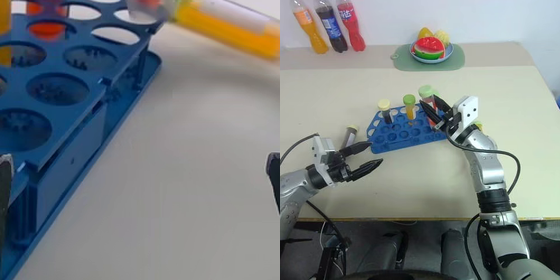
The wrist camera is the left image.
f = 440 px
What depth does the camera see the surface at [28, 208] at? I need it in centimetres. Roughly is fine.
17 cm
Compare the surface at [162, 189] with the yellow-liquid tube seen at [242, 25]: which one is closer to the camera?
The surface at [162, 189]
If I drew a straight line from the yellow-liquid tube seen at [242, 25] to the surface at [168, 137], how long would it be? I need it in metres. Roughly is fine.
0.16 m
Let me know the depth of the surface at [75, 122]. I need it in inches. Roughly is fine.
7 in
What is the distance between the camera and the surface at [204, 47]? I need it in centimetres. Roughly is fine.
36 cm
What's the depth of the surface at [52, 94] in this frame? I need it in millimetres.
201 mm
